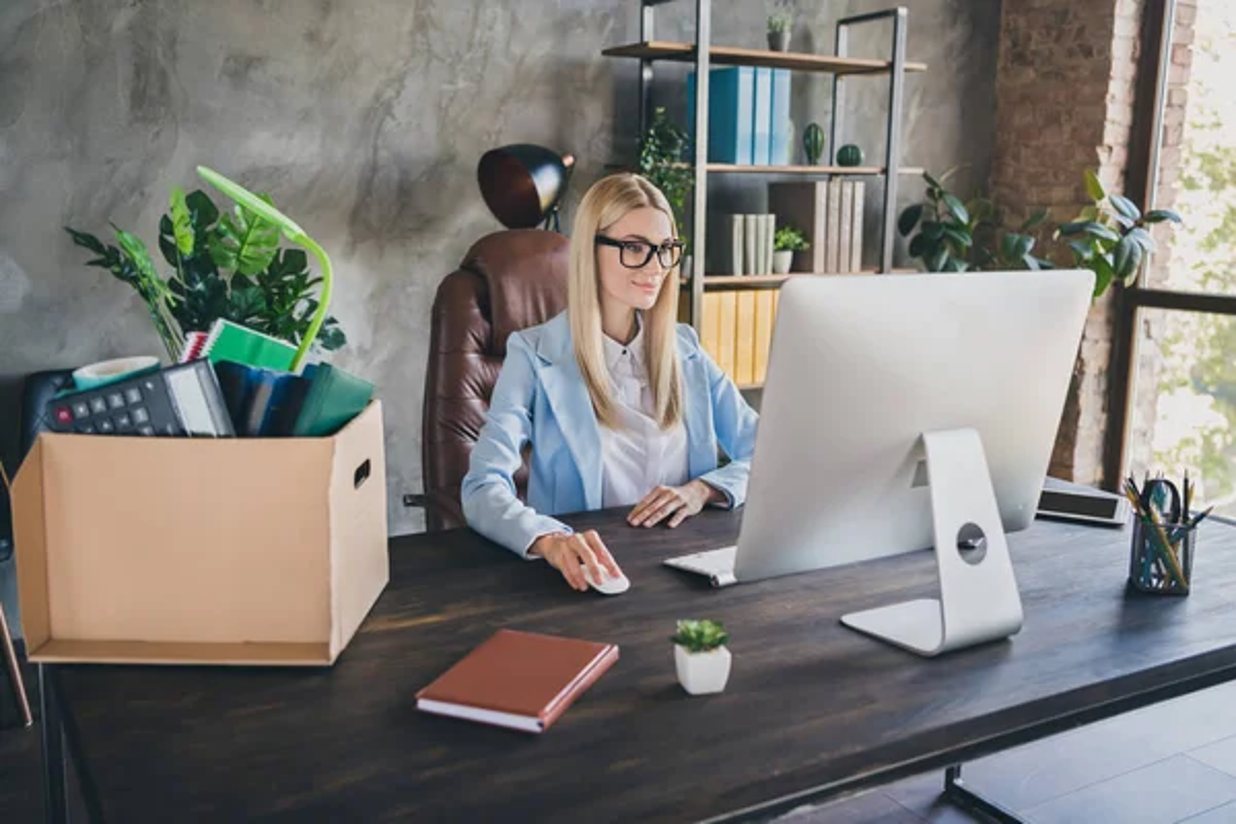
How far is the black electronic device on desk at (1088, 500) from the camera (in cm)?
190.7
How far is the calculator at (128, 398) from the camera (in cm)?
122.6
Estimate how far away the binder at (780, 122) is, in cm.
382.0
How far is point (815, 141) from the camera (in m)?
3.96
